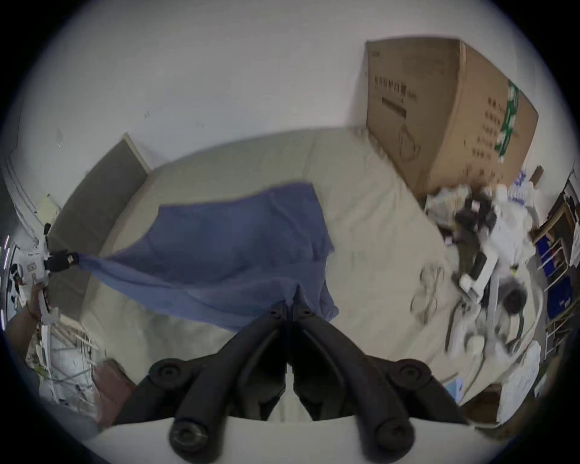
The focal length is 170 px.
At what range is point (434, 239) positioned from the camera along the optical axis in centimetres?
34.5

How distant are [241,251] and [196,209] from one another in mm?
278

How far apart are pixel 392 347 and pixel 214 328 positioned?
362 mm

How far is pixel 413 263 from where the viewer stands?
32.5 cm

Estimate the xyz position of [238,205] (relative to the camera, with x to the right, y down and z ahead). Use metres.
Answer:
(-0.160, -0.084, 0.509)

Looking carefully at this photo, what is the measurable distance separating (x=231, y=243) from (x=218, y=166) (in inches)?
18.29

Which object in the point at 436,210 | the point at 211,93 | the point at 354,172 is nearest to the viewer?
the point at 436,210

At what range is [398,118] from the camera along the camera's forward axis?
44.3 centimetres

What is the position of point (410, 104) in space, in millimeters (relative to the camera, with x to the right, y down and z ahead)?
(375, -396, 345)

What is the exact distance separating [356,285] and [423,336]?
0.190 meters

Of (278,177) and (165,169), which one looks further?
(165,169)

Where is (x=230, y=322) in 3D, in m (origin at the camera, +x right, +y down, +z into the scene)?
(-0.119, 0.180, 0.301)

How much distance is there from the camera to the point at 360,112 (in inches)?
28.23

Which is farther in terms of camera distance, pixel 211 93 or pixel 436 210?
pixel 211 93

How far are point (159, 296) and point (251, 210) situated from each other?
35.7 cm

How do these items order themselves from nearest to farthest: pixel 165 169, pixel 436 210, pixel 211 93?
pixel 436 210, pixel 211 93, pixel 165 169

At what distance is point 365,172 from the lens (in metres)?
0.524

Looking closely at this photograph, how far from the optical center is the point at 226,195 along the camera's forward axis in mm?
559

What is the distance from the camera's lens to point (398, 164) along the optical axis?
20.41 inches

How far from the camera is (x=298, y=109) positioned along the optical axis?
738 mm

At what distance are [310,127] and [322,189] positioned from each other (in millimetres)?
538

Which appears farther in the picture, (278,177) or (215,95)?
(215,95)

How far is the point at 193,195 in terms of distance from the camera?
60.3 cm
